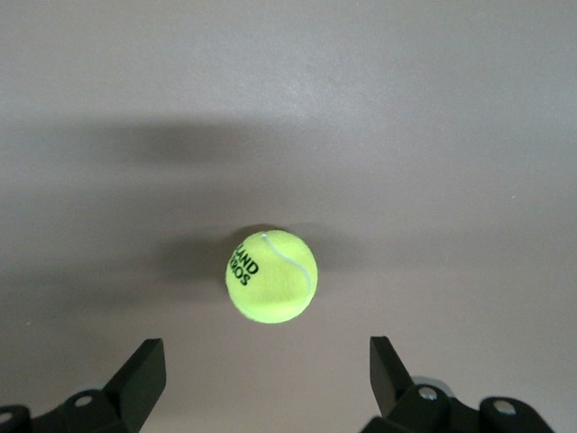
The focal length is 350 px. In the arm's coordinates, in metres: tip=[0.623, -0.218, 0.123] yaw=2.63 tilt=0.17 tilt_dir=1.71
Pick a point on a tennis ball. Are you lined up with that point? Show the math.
Tennis ball: at (271, 270)
Going straight down, the gripper lands at: (262, 281)
Gap right in the image ~ 0.006 m
Gap up in the image ~ 0.007 m
Image right, in the arm's axes = (cos(yaw), sin(yaw)) = (cos(2.63), sin(2.63)) = (-0.872, 0.490)
Image up, in the arm's axes = (-sin(yaw), cos(yaw)) = (-0.490, -0.872)
Move = gap right * image right + gap up * image up = 0.006 * (-0.872, 0.490) + 0.007 * (-0.490, -0.872) = (-0.009, -0.003) m
Goal = tip + move = (0.623, -0.218) + (-0.009, -0.003) = (0.614, -0.221) m
Distance to move = sqrt((-0.009)**2 + (-0.003)**2) = 0.009 m
Lined up (within 0.02 m)? 0.009 < 0.02, so yes
